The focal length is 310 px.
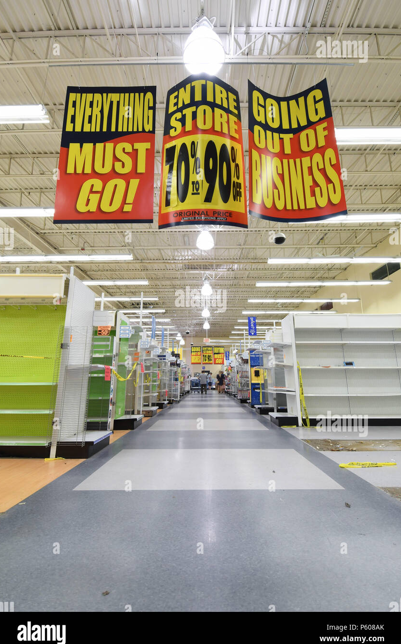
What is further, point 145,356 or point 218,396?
point 218,396

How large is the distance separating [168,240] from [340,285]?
29.7 ft

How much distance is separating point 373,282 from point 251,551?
12.8 metres

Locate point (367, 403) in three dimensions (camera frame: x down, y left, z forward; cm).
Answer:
(203, -415, 777)

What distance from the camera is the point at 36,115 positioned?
4804mm

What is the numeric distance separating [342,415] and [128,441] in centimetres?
518

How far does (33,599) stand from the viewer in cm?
164

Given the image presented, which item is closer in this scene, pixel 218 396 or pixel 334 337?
pixel 334 337

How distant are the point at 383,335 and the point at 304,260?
12.7ft

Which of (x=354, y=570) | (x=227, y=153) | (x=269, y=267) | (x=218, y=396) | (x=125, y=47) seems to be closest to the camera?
(x=354, y=570)

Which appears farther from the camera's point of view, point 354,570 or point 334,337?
point 334,337

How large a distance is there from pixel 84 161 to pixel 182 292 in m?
15.8

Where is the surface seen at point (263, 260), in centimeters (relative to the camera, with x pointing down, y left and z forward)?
(-232, -239, 1181)

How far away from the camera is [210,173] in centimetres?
309

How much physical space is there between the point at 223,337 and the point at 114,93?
30.5 meters

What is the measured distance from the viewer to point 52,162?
884 centimetres

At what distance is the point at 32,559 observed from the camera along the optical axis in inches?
79.2

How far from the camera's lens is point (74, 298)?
5037 mm

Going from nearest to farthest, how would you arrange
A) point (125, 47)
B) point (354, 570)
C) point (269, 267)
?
1. point (354, 570)
2. point (125, 47)
3. point (269, 267)

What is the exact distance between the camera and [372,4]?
5.29m

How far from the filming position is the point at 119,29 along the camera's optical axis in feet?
18.4

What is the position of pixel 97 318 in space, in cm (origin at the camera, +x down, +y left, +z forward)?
(-7, 190, 581)

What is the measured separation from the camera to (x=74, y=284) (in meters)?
5.05
